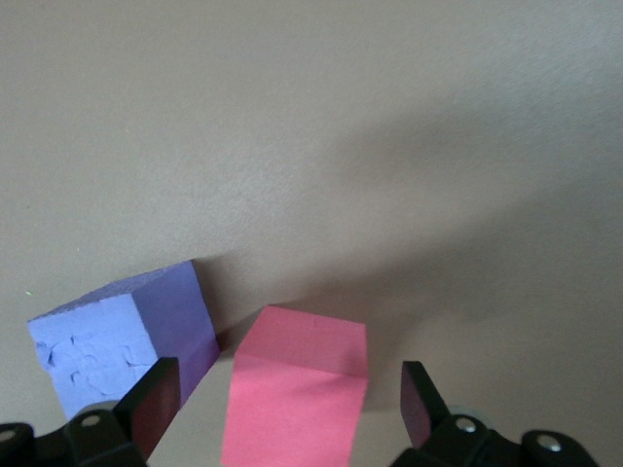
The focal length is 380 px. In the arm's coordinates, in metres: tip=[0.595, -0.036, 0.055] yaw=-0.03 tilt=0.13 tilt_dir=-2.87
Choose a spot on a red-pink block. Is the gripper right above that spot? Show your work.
Red-pink block: pixel (297, 389)
Spot straight below the gripper: (291, 379)
Gap right in the image ≈ 0.002 m
Gap up in the image ≈ -0.005 m
Image right, in the arm's axes = (cos(yaw), sin(yaw)) = (cos(-0.03), sin(-0.03)) = (1.000, -0.030)
Image up, in the arm's axes = (-sin(yaw), cos(yaw)) = (0.030, 1.000)
Move = gap right * image right + gap up * image up = 0.002 * (1.000, -0.030) + (-0.005) * (0.030, 1.000) = (0.002, -0.005) m
Target = tip + move = (0.595, -0.036) + (0.002, -0.005) = (0.597, -0.041) m
Length of the move = sqrt(0.002^2 + (-0.005)^2) = 0.005 m
Lined up (within 0.02 m)? 0.005 < 0.02, so yes
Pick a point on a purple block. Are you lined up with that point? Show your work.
Purple block: pixel (127, 341)
Spot straight below the gripper: (291, 379)
Gap right in the image ≈ -0.076 m
Gap up in the image ≈ 0.016 m
Image right, in the arm's axes = (cos(yaw), sin(yaw)) = (cos(-0.03), sin(-0.03)) = (1.000, -0.030)
Image up, in the arm's axes = (-sin(yaw), cos(yaw)) = (0.030, 1.000)
Move = gap right * image right + gap up * image up = -0.076 * (1.000, -0.030) + 0.016 * (0.030, 1.000) = (-0.076, 0.018) m
Target = tip + move = (0.595, -0.036) + (-0.076, 0.018) = (0.519, -0.018) m
Length of the move = sqrt((-0.076)^2 + 0.018^2) = 0.078 m
Lined up (within 0.02 m)? 0.078 >= 0.02, so no
